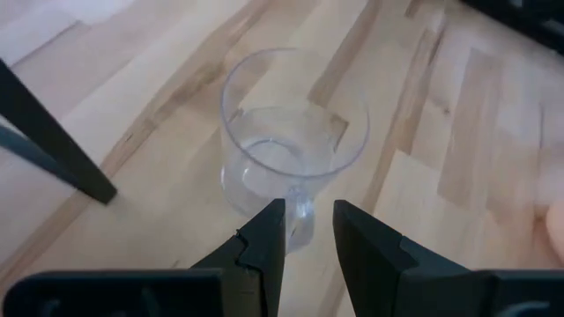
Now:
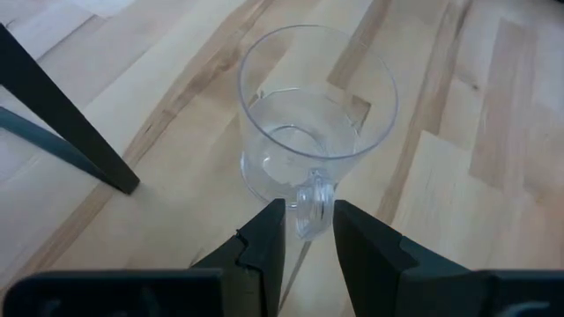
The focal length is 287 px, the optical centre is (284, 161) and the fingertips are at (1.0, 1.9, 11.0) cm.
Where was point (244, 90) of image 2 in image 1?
[227, 104]
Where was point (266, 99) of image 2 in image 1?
[247, 115]
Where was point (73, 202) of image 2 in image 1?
[47, 209]
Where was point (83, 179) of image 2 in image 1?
[58, 186]
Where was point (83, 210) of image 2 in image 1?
[57, 218]
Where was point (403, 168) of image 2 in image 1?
[376, 184]
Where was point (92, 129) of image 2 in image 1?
[69, 138]
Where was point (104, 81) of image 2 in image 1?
[85, 89]
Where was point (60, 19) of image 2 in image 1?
[43, 24]
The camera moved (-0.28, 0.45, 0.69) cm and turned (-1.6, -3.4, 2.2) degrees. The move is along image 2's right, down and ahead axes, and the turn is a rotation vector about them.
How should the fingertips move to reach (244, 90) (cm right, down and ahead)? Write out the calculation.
Match in image 1: (227, 104)
Lens distortion: small
With the camera's turn undone = (227, 104) rotated by (1.6, 3.4, -2.2) degrees = (242, 98)
Shift in y = 98 − 90 = 8 px, too small to triangulate
Depth by eye ≈ 21.7 cm
Right of the camera = (x − centre x) × depth ÷ focal length = (244 − 284) × 21.7 ÷ 287 = -3.0 cm
Down from the camera = (y − centre y) × depth ÷ focal length = (90 − 161) × 21.7 ÷ 287 = -5.4 cm
From the fingertips = (right, down, depth) − fingertips = (-3.0, -5.4, 21.7) − (1.0, 1.9, 11.0) = (-4.0, -7.3, 10.7) cm
Would closing now pinch that exact spot? no
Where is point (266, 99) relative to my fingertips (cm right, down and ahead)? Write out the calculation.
Match in image 1: (247, 115)
Lens distortion: small
With the camera's turn undone = (247, 115) rotated by (1.6, 3.4, -2.2) degrees = (262, 108)
Shift in y = 108 − 99 = 9 px, too small to triangulate
Depth by eye ≈ 21.4 cm
Right of the camera = (x − centre x) × depth ÷ focal length = (266 − 284) × 21.4 ÷ 287 = -1.3 cm
Down from the camera = (y − centre y) × depth ÷ focal length = (99 − 161) × 21.4 ÷ 287 = -4.6 cm
From the fingertips = (right, down, depth) − fingertips = (-1.3, -4.6, 21.4) − (1.0, 1.9, 11.0) = (-2.3, -6.5, 10.4) cm
Would closing now pinch that exact spot? no
